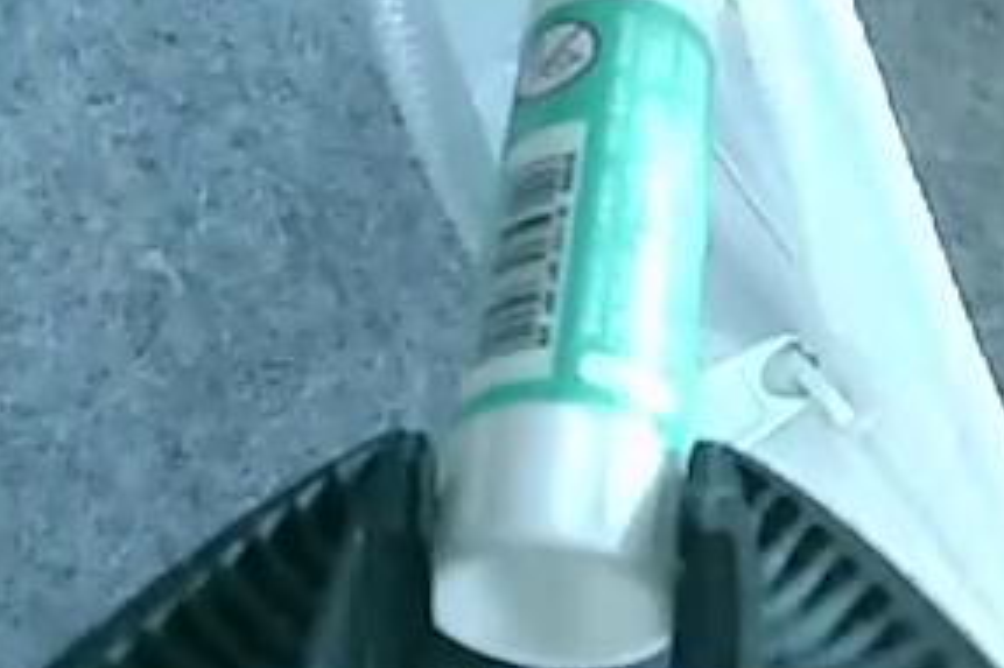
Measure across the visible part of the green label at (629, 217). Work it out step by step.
Actual span ≈ 1.9 cm
Endpoints: (502, 196), (706, 231)
Span in pixels = √((706 − 502)² + (231 − 196)²) = 207 px
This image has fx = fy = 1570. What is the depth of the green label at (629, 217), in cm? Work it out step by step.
Depth = focal length × actual span / span in pixels = 1570 × 1.9 / 207 = 14.4 cm
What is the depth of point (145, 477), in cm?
28.1
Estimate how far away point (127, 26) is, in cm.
32.4
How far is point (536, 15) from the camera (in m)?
0.176
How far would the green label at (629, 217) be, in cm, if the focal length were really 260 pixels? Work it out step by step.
Depth = focal length × actual span / span in pixels = 260 × 1.9 / 207 = 2.4 cm
